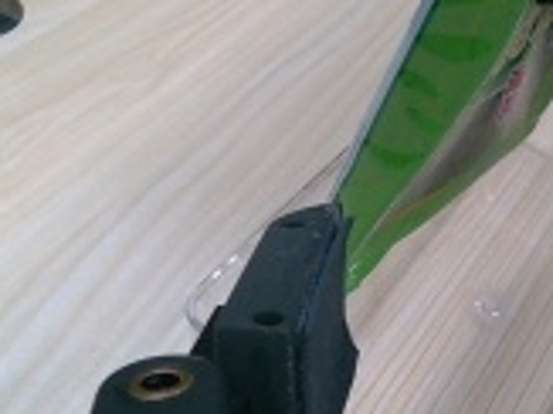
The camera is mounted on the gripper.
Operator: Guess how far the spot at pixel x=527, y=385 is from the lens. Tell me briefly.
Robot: Roughly 12.4 in.
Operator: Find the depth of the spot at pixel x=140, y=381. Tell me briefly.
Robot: Close to 3.0 in.
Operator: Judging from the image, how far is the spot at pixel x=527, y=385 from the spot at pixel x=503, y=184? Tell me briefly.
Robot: I get 4.9 in.
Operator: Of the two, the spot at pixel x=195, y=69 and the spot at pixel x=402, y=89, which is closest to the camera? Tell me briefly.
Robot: The spot at pixel x=402, y=89 is the nearer one.
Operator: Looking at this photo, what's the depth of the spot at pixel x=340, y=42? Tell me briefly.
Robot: 18.2 in.
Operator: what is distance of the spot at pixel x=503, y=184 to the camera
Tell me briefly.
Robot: About 15.6 in from the camera.
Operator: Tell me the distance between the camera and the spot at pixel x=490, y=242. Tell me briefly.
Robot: I'd say 14.5 in.
